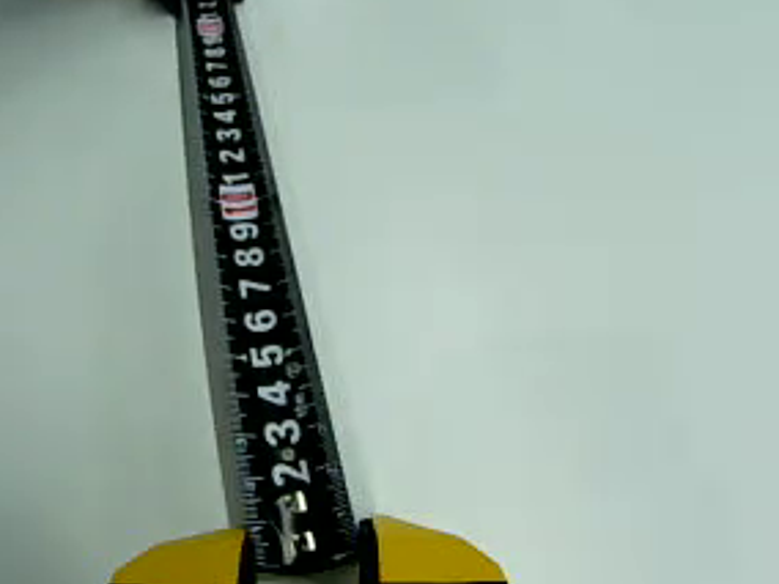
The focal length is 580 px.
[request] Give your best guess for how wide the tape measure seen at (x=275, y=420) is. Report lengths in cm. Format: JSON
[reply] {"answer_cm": 2.7}
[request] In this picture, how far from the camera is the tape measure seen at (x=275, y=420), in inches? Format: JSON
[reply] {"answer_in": 5.2}
